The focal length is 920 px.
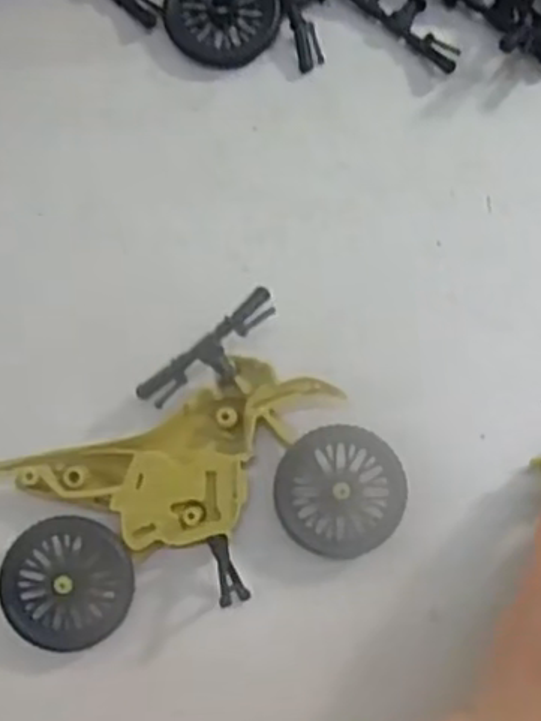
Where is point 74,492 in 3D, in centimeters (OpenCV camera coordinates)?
(-5.7, 3.9, 27.4)

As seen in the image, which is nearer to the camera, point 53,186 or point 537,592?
point 537,592

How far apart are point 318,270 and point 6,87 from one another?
0.12 metres

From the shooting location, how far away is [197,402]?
275mm

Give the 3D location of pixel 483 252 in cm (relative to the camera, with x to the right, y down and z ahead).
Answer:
(6.8, -3.4, 29.2)

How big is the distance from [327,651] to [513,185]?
15.8cm

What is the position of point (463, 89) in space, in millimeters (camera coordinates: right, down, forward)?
(64, -89, 302)

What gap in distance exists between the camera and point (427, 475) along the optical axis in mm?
279

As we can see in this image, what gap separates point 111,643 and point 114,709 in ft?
0.06

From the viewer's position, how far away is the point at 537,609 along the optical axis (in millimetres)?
222

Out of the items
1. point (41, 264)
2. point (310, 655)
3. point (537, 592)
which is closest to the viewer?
point (537, 592)

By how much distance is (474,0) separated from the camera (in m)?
0.30

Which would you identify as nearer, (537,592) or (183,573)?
(537,592)

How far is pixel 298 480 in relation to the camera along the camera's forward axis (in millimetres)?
271

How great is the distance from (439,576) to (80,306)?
0.14 meters

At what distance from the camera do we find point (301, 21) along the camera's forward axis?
30.5cm

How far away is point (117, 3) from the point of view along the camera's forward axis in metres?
0.31

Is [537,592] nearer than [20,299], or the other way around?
[537,592]

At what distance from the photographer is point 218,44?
30.7 cm

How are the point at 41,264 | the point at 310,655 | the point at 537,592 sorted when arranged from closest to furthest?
the point at 537,592 < the point at 310,655 < the point at 41,264

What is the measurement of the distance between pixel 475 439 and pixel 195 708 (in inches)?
4.53

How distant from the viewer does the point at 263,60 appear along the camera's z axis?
308mm

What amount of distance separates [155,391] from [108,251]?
2.03 inches
